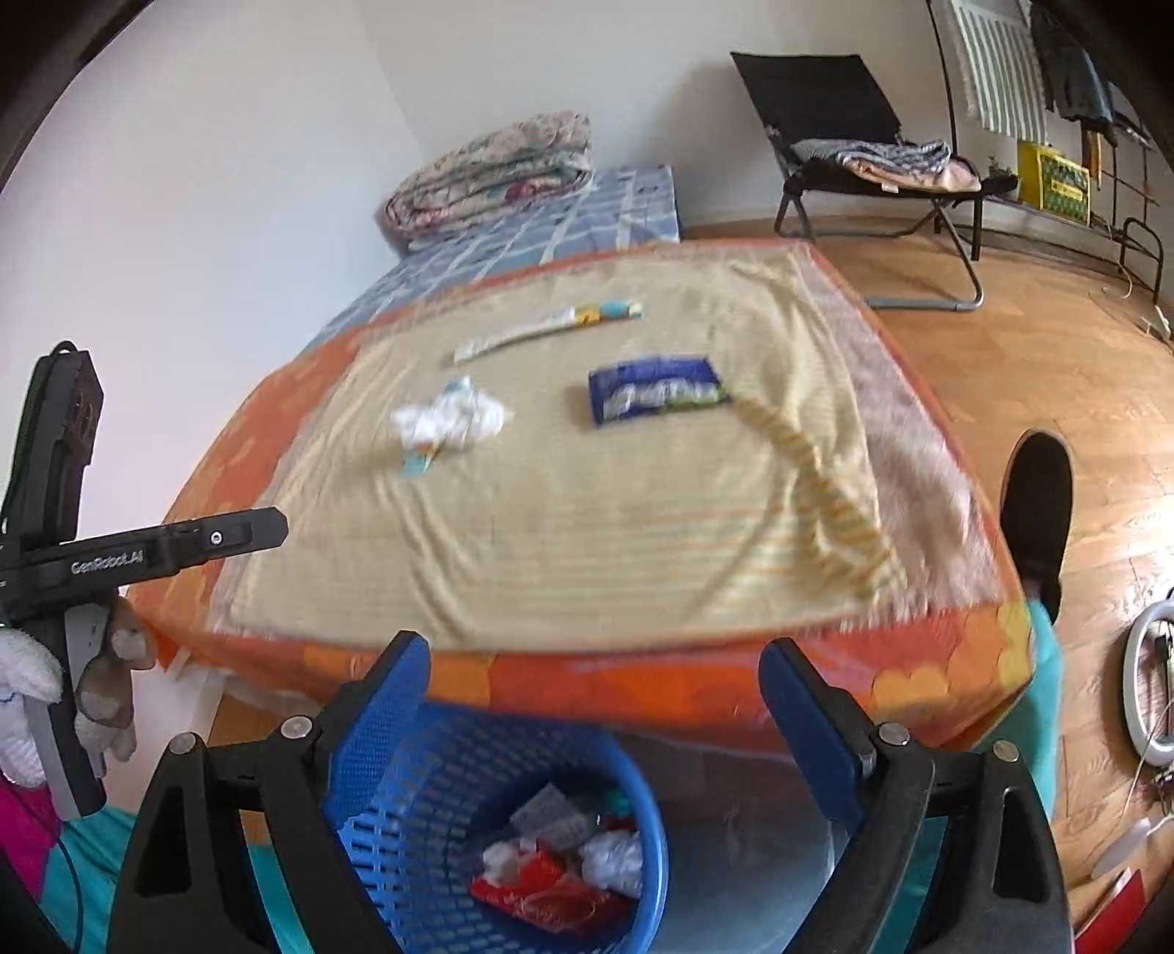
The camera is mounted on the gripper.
I'd like the real length of the blue wrapper, please. Report lengths in centimetres. No need to be exact. Approximately 9 cm
Can you tell how far the blue wrapper is from the camera? Report lengths in centimetres. No need to be exact. Approximately 28 cm
